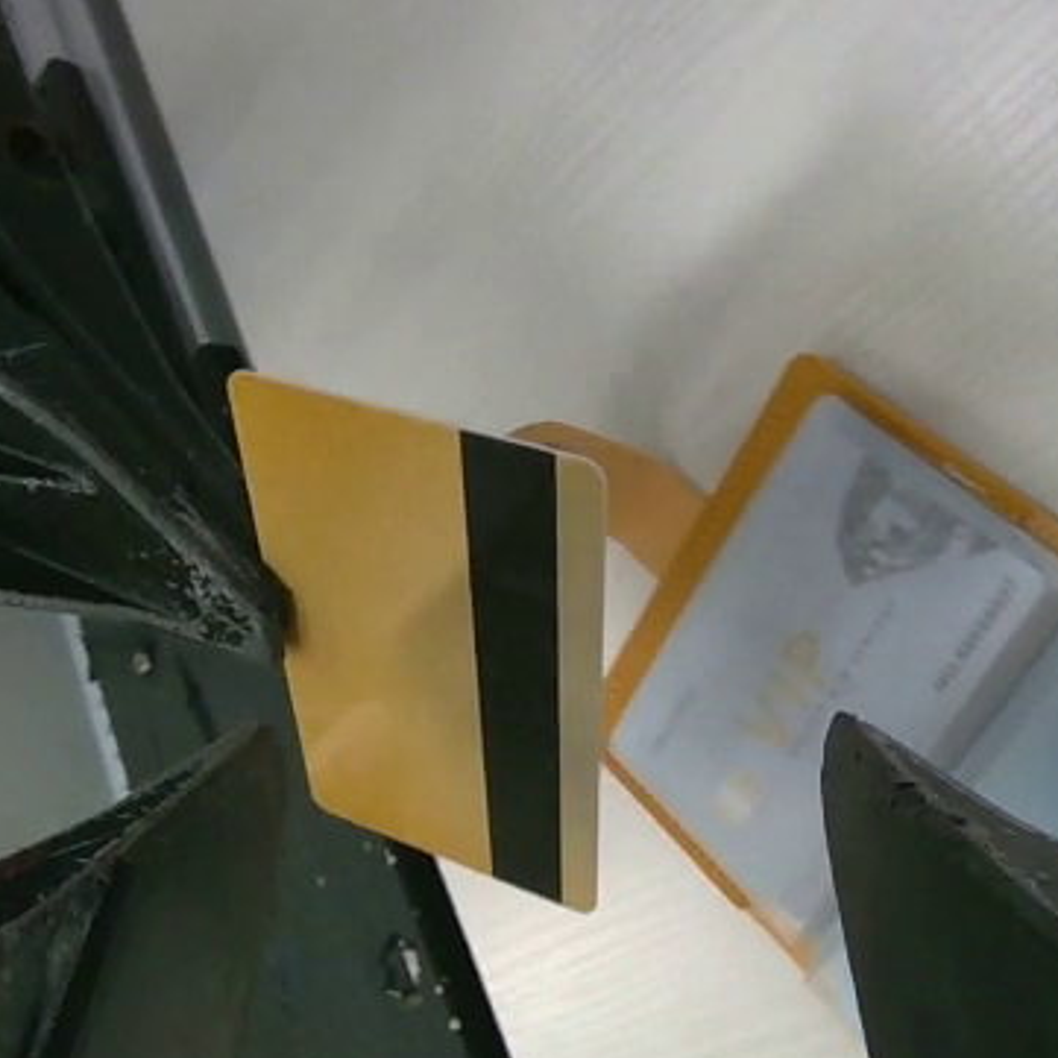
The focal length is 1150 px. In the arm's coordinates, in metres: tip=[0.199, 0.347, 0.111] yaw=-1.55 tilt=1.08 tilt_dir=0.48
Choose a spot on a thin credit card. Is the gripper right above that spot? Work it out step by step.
Thin credit card: at (441, 552)
Where the gripper would land: (608, 743)
Error right in the picture ≈ -0.014 m
Error up in the picture ≈ 0.025 m
Picture right, in the arm's axes = (cos(yaw), sin(yaw)) = (cos(-1.55), sin(-1.55)) = (0.021, -1.000)
Picture up, in the arm's axes = (-sin(yaw), cos(yaw)) = (1.000, 0.021)
Move = error right × picture right + error up × picture up = -0.014 × (0.021, -1.000) + 0.025 × (1.000, 0.021) = (0.025, 0.015) m
Target = tip + move = (0.199, 0.347) + (0.025, 0.015) = (0.224, 0.362) m
Distance to move = √(0.025² + 0.015²) = 0.029 m
Lined up (within 0.02 m)? 0.029 ≥ 0.02, so no
